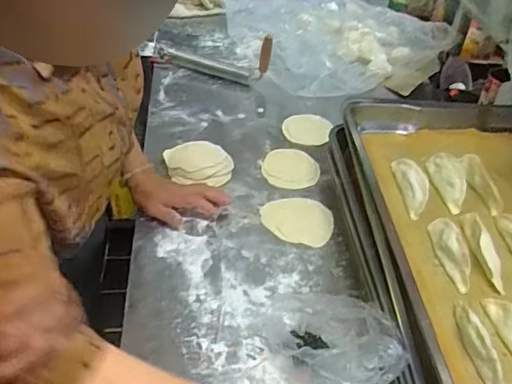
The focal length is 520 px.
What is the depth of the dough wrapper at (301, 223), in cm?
88.3
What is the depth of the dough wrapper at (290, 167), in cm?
98.1
